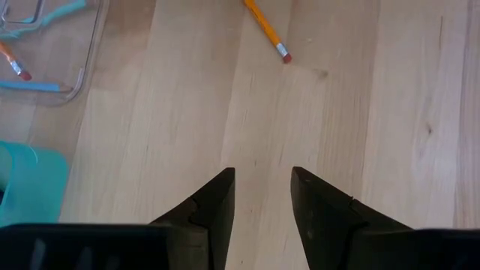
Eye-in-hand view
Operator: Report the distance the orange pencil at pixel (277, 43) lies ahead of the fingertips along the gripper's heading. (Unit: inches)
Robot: 6.6
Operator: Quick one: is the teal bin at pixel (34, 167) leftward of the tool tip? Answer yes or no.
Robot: Yes
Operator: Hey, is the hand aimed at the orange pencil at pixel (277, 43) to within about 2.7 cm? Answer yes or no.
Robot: No
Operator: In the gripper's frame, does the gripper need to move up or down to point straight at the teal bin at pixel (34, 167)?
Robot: down
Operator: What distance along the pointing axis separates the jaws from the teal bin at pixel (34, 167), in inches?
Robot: 2.7
